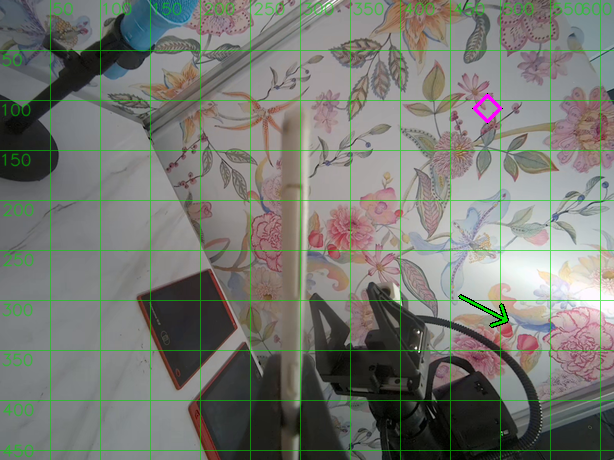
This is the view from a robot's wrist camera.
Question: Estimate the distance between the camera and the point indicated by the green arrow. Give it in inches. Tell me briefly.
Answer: Roughly 25.3 in from the viewpoint.

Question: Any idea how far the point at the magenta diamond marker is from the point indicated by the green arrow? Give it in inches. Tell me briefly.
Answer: It's about 18.3 in.

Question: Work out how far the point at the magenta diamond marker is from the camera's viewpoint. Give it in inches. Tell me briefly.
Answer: Depth: 24.2 in.

